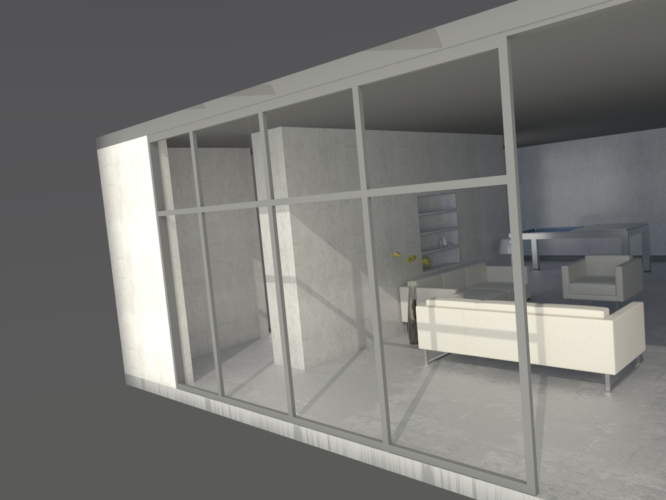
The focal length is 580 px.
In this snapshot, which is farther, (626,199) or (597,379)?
(626,199)

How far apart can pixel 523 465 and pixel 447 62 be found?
2.45 m

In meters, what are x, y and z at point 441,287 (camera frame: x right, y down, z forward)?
(1.40, 0.48, 7.41)

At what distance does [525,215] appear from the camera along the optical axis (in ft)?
41.9

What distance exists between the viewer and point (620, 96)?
19.3 ft

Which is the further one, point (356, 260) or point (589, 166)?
point (589, 166)

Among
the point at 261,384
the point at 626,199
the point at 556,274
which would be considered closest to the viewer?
the point at 261,384

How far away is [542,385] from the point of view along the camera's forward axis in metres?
4.90

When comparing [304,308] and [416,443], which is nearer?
[416,443]

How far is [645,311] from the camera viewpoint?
23.5ft

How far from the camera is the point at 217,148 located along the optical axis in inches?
283

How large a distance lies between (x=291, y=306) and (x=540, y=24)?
389 centimetres

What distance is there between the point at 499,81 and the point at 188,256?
4.11 metres

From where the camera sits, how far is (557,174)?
479 inches

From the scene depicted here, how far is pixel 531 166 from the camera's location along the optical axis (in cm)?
1254

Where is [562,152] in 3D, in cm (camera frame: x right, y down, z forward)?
(479, -204, 1203)

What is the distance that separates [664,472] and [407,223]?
173 inches

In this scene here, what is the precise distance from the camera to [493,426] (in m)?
4.15

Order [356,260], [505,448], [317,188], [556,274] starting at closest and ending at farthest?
[505,448] < [317,188] < [356,260] < [556,274]

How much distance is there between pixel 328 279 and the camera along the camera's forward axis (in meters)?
6.25

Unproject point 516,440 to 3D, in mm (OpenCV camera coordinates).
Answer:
(1240, 1284, 3891)

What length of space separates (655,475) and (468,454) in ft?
3.48

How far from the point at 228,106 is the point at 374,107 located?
1306 millimetres
